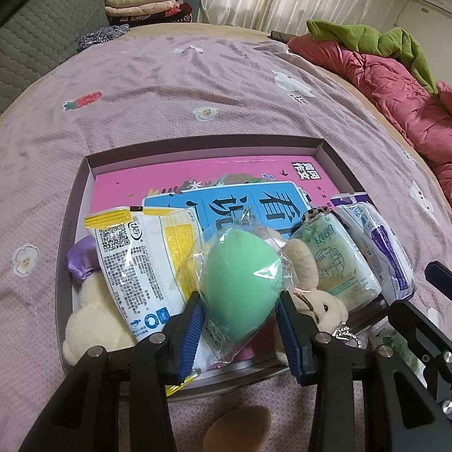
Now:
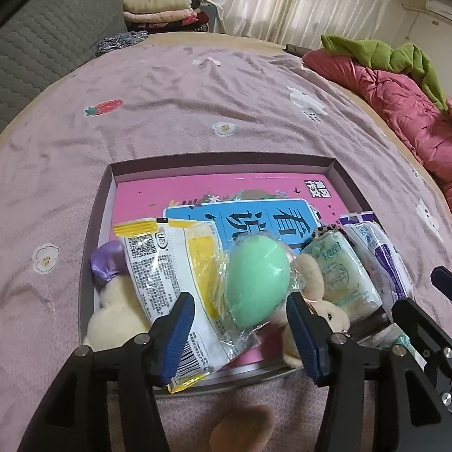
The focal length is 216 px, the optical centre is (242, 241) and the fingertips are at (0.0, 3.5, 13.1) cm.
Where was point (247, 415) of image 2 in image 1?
[242, 416]
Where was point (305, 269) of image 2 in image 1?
[296, 256]
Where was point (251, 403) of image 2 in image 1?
[244, 404]
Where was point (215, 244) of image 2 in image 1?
[195, 232]
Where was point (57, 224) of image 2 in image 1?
[35, 223]
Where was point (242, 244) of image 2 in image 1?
[225, 231]
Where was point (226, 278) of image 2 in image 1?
[208, 269]
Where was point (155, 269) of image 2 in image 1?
[129, 263]
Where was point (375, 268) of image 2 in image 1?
[372, 251]
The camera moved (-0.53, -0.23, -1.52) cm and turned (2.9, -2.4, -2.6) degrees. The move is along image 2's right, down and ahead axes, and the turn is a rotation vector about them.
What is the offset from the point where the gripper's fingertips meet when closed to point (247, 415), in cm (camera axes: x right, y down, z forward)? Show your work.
In image 1: (242, 416)
Lens distortion: significant, but it mostly cancels in the depth
With the camera's turn undone = (242, 416) rotated by (-2.9, 2.4, 2.6) degrees = (243, 435)
Disparity in y = 435 − 415 = 20 px
Pixels from centre = 435 − 241 = 194 px
Depth = (focal length × move down − pixels from centre × move ahead) / disparity = (216 × (-0.23) − 194 × (-1.52)) / 20 = (-49.68 − (-294.88)) / 20 = 245.2 / 20 = 12.3 cm
Right of the camera ≈ 0.4 cm
Down from the camera ≈ 13.1 cm
From the fingertips = (right, down, depth) − fingertips = (0.4, 13.1, 12.3) − (0.0, 3.5, 13.1) = (0.4, 9.6, -0.8) cm
Would closing now pinch that exact spot? no
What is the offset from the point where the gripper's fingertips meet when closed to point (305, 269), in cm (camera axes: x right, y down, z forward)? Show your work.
In image 1: (296, 256)
Lens distortion: small
With the camera's turn undone = (296, 256) rotated by (-2.9, 2.4, 2.6) degrees = (305, 270)
Disparity in y = 270 − 269 = 1 px, too small to triangulate
Estimated depth ≈ 15.3 cm
Right of the camera ≈ 4.7 cm
Down from the camera ≈ 2.1 cm
From the fingertips = (right, down, depth) − fingertips = (4.7, 2.1, 15.3) − (0.0, 3.5, 13.1) = (4.7, -1.4, 2.2) cm
Would closing now pinch that exact spot? no
